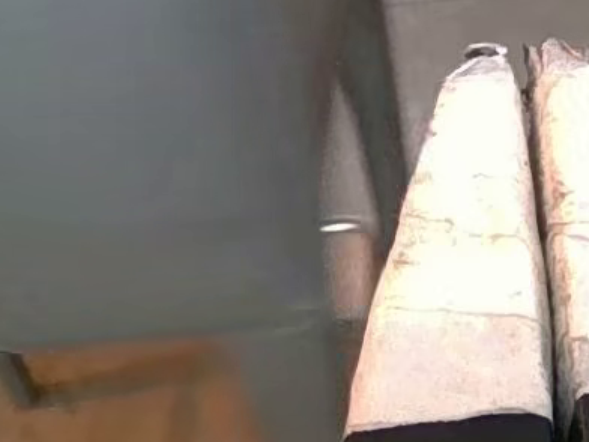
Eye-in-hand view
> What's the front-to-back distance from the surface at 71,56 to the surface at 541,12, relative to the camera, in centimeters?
115.0
